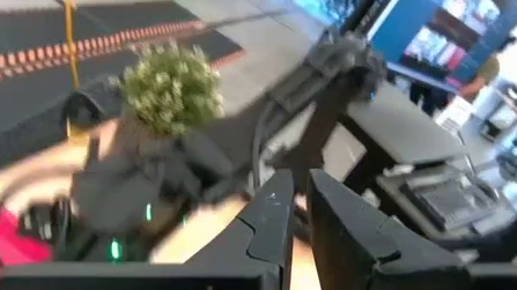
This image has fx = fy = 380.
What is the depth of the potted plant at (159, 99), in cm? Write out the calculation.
Actual size ≈ 15.2 cm
Endpoints: (124, 97), (221, 105)
Size in the image = sqrt((221 - 124)^2 + (105 - 97)^2) = 97 px
Distance from the camera = focal length * actual size / size in the image = 380 * 15.2 / 97 = 59.5 cm
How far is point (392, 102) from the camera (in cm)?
140.9
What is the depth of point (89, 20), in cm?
295.5
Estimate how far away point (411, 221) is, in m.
0.95
